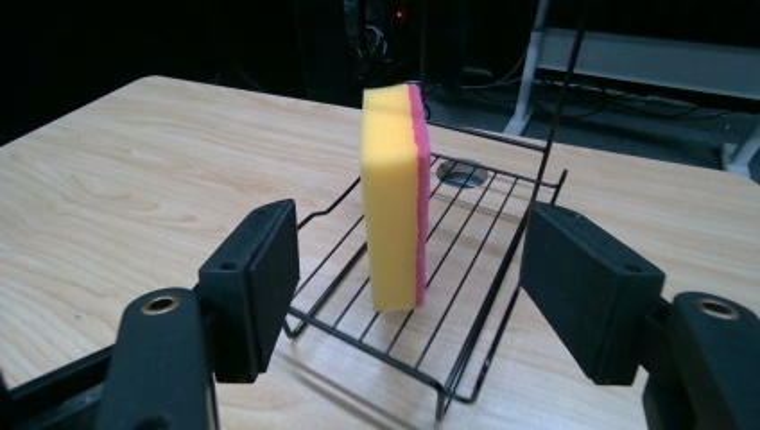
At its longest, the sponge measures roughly 12 cm.
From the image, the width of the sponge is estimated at 3 cm.
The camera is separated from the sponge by 17 cm.
